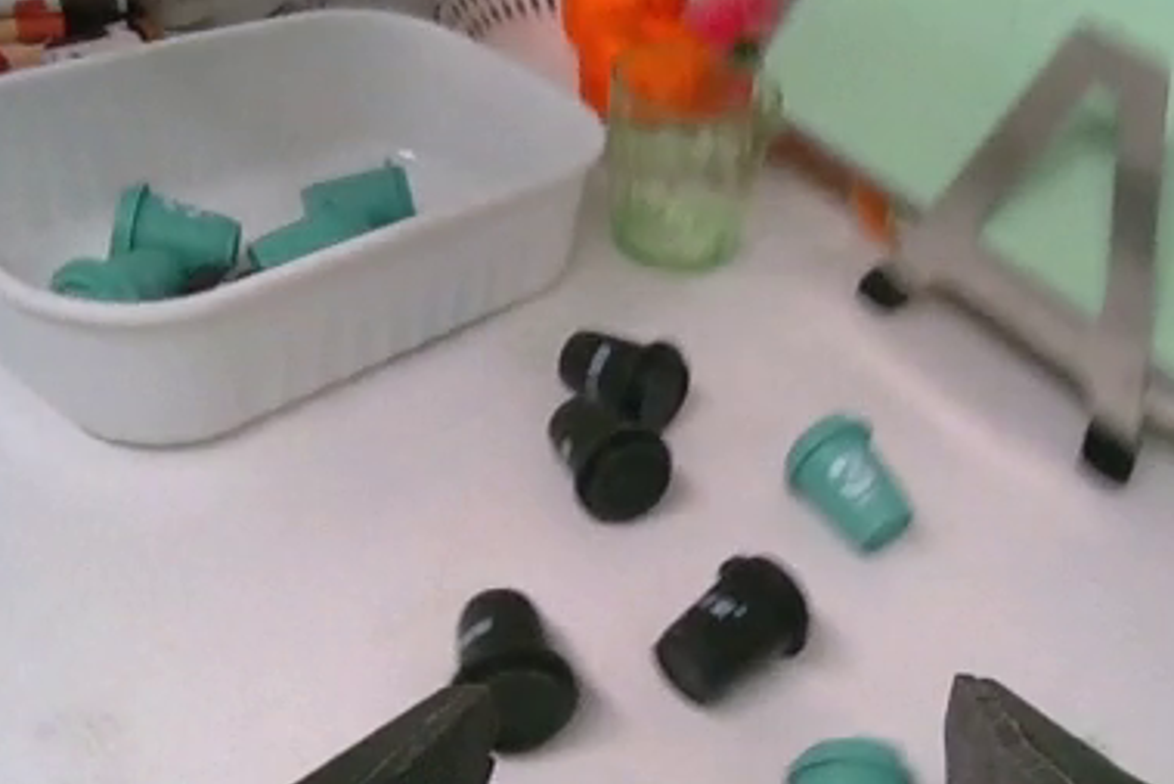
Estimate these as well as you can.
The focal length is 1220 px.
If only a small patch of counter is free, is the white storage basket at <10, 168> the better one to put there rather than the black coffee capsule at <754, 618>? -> No.
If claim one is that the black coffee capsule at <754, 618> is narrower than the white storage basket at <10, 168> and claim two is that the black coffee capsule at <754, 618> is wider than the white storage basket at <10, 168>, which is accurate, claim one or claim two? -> Claim one.
